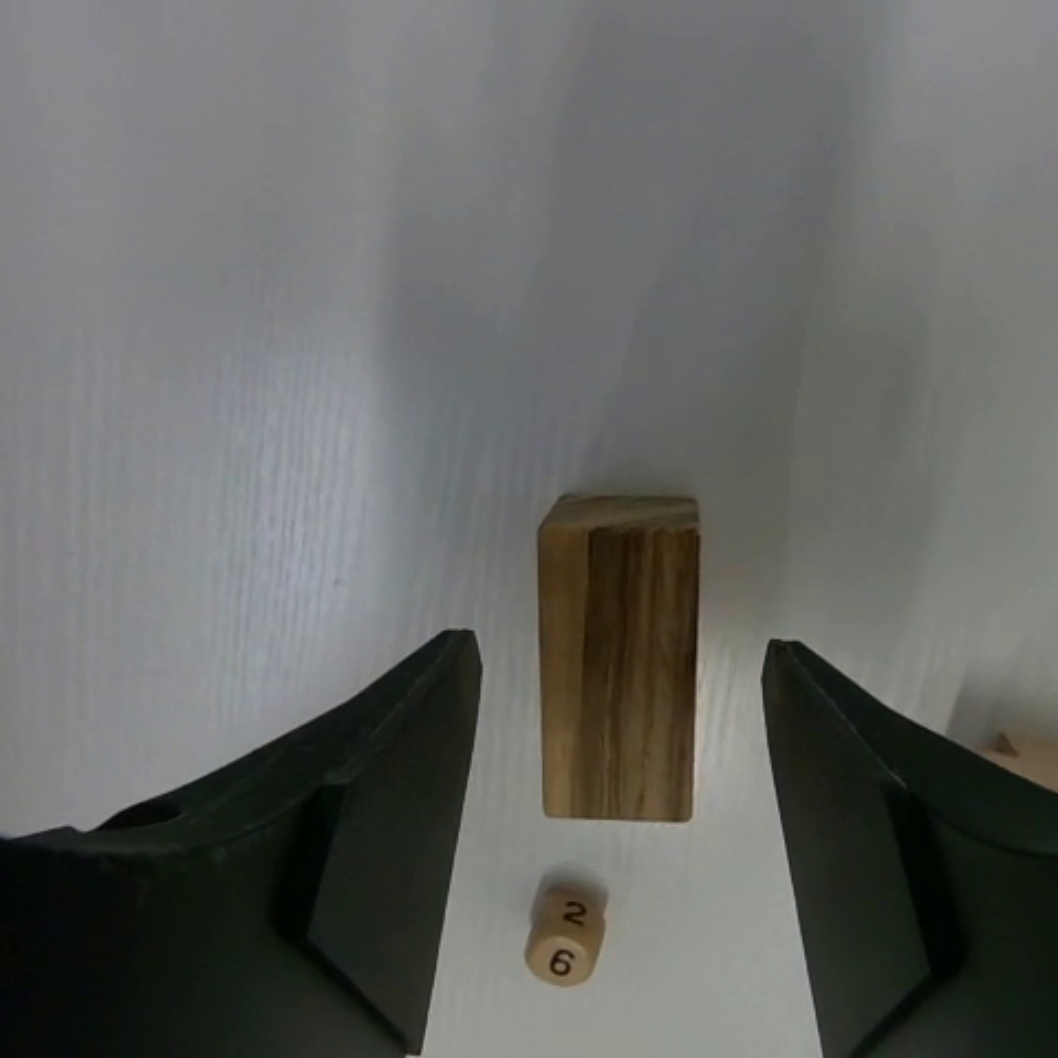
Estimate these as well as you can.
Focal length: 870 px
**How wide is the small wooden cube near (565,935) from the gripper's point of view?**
0.6 inches

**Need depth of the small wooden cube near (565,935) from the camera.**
7.7 inches

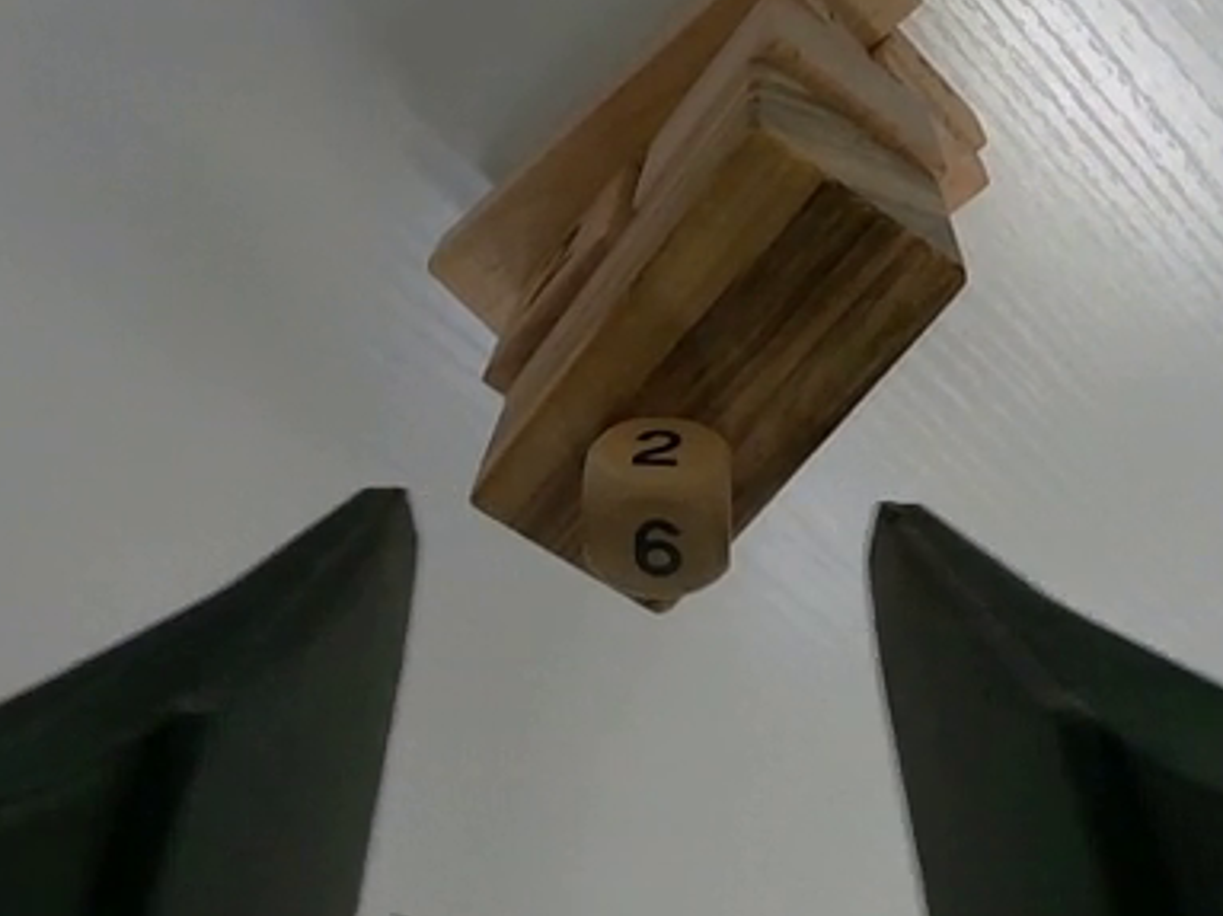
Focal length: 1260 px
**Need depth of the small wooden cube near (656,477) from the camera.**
5.6 inches

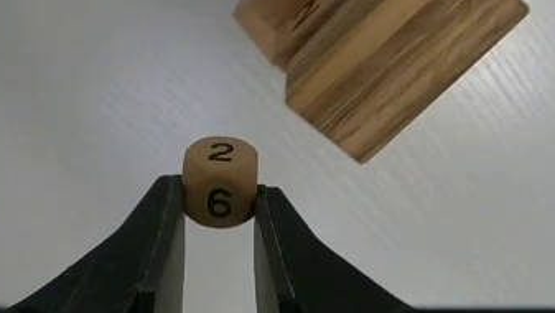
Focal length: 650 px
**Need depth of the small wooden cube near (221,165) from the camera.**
5.4 inches

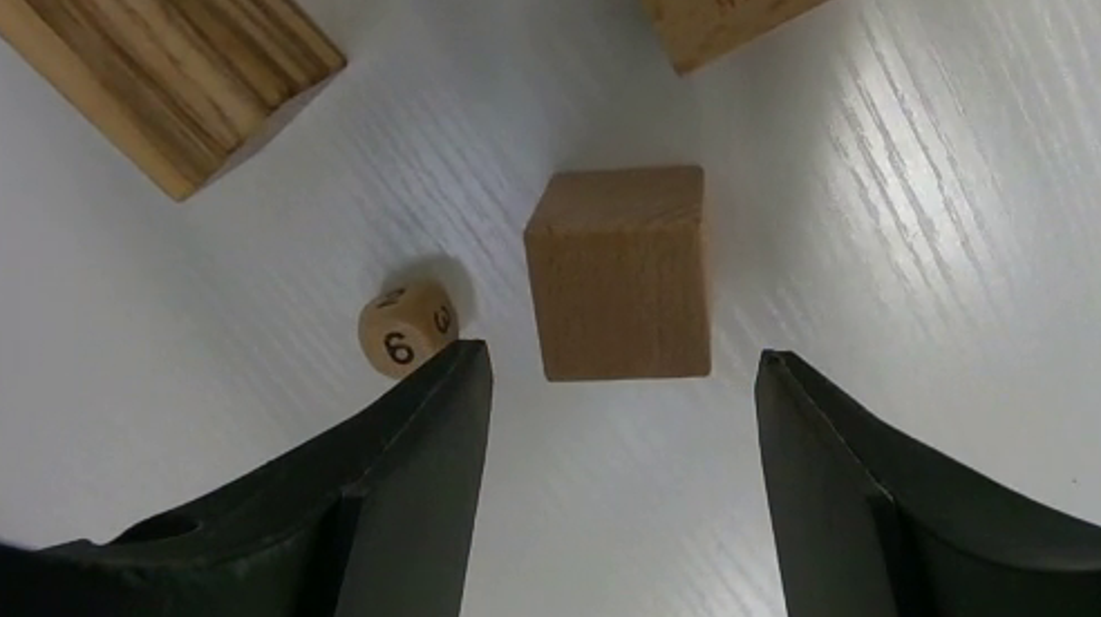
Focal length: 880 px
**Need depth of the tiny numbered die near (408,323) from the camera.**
6.8 inches

